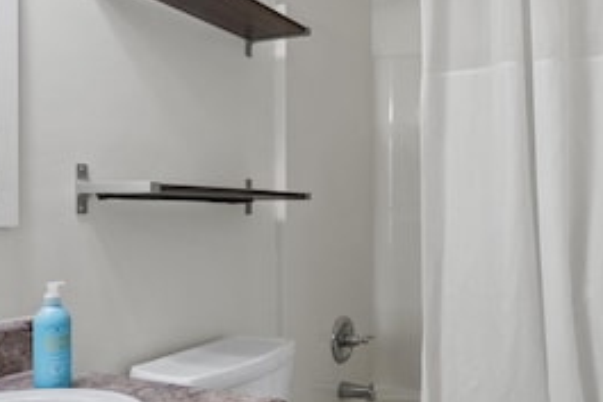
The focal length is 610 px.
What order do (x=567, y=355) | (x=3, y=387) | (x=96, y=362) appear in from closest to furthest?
(x=3, y=387) → (x=96, y=362) → (x=567, y=355)

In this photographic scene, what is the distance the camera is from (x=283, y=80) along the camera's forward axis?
1971mm

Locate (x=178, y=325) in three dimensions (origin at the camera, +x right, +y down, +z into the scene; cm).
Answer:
(-29, 31, 154)

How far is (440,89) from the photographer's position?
1.85 meters

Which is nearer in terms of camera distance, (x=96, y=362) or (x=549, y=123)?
(x=96, y=362)

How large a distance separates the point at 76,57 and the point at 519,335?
1.32m

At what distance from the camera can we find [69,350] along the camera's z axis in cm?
108

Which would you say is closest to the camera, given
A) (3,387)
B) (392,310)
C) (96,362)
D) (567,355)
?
(3,387)

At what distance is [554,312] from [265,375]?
80cm

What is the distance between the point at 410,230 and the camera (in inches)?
101

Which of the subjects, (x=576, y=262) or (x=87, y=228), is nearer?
(x=87, y=228)

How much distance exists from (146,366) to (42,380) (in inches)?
11.7

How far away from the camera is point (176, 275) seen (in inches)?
60.8

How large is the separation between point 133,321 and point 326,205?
1.00m

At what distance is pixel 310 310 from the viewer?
2.11m

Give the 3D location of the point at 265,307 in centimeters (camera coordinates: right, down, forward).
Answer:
(-10, 33, 187)

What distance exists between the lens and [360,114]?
2509 millimetres

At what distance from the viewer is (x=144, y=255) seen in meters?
1.46

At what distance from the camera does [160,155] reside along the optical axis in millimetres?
1515

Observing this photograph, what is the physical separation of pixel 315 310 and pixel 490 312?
2.13 ft

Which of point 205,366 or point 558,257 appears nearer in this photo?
point 205,366

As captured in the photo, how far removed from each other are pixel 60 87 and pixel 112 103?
0.44 feet

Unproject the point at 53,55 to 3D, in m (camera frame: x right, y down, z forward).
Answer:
(-0.47, -0.28, 1.26)
